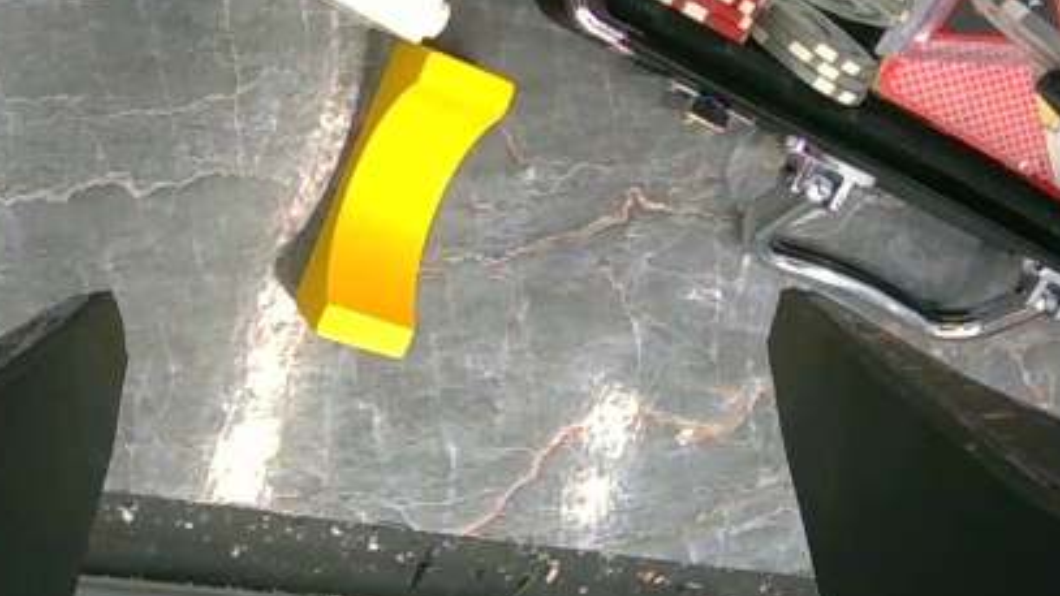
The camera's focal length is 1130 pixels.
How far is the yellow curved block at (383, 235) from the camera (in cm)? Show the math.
Physical span ≈ 7.5 cm
Edges: (339, 342), (457, 58)
Span in the image = √((457 − 339)² + (342 − 58)²) = 308 px
Distance = focal length × physical span ÷ span in the image = 1130 × 7.5 ÷ 308 = 27.5 cm
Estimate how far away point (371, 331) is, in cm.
28.1
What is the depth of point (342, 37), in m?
0.286
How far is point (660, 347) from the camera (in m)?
0.344
